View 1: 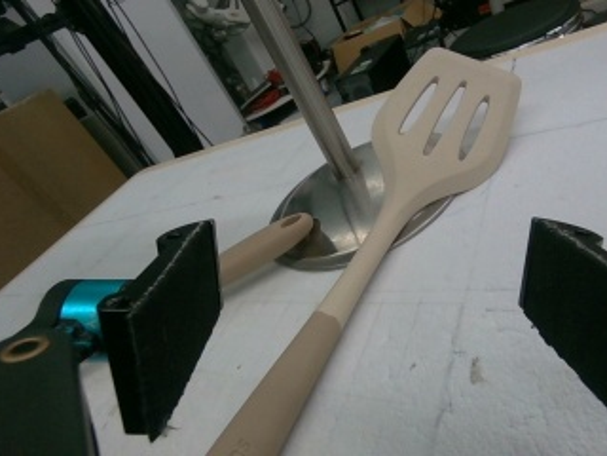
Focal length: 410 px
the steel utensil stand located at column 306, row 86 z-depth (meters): 0.24
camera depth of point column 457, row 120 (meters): 0.24
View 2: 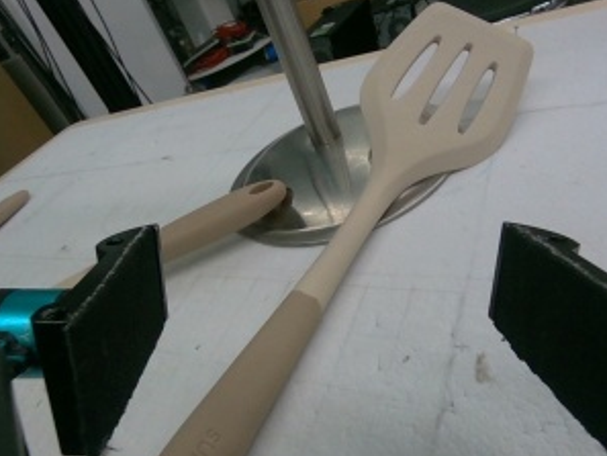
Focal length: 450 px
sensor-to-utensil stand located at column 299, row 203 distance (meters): 0.25
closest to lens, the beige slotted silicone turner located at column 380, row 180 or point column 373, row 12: beige slotted silicone turner located at column 380, row 180
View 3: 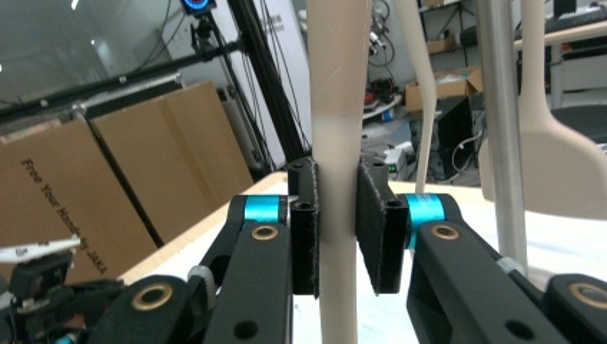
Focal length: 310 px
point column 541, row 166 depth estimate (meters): 0.22
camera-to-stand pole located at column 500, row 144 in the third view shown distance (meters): 0.20
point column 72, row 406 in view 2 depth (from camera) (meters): 0.06
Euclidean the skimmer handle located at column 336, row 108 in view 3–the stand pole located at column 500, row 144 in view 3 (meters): 0.17
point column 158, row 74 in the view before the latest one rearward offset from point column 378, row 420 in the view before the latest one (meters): 2.32
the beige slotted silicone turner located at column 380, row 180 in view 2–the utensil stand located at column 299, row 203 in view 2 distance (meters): 0.05
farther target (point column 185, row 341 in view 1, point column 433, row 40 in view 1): point column 433, row 40 in view 1
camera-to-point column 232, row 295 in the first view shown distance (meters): 0.27
